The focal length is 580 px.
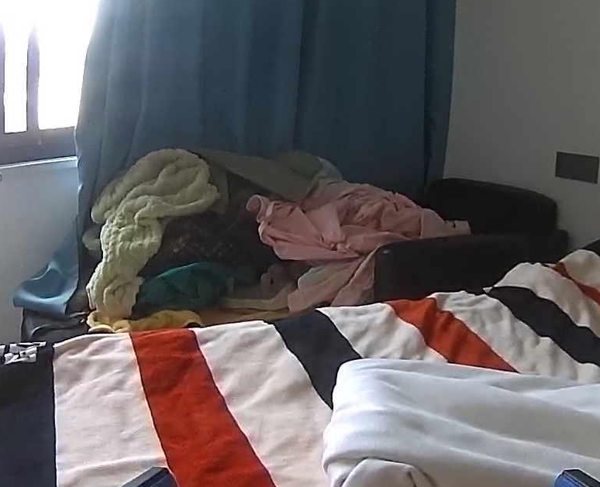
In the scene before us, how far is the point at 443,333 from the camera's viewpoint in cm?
91.3

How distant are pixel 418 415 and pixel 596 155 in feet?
4.94

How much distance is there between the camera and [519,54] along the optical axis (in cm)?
195.7

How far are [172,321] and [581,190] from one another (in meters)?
1.34

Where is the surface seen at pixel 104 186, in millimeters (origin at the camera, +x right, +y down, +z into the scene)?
(-635, -200, 1811)

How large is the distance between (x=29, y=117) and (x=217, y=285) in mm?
1008

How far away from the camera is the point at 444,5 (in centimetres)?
224.9

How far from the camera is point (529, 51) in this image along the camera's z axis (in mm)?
1919

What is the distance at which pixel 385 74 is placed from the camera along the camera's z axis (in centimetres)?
223.2

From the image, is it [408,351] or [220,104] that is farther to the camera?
[220,104]

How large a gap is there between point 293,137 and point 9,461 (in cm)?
170.1

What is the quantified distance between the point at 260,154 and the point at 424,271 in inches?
32.39

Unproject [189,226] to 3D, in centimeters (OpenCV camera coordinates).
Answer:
(-31.6, -5.3, 164.9)

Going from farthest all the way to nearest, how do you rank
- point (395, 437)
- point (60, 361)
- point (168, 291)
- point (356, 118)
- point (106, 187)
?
point (356, 118) > point (106, 187) > point (168, 291) > point (60, 361) > point (395, 437)

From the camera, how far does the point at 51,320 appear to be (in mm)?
1587

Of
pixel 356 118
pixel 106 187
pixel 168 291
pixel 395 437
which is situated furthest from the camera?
pixel 356 118

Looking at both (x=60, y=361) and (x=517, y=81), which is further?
(x=517, y=81)

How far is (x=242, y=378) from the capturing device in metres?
0.78

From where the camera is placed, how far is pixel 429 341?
2.918ft

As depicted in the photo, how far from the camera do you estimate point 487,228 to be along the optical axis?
2.00 meters

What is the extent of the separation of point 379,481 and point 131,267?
124.3 cm

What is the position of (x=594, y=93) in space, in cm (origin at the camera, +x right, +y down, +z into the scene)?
(92.8, -52.2, 167.3)

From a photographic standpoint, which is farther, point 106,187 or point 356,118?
point 356,118
